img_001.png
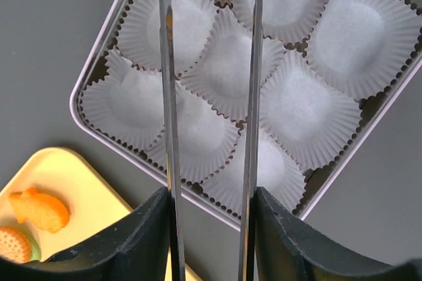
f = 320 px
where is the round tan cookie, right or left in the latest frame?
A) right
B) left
B)
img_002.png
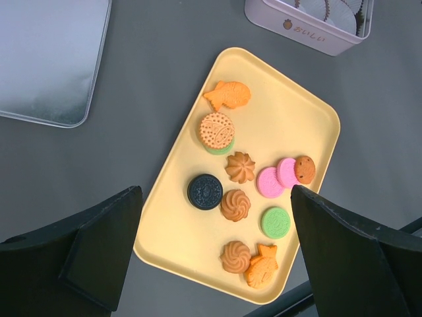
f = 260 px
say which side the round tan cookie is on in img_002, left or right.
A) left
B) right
B)
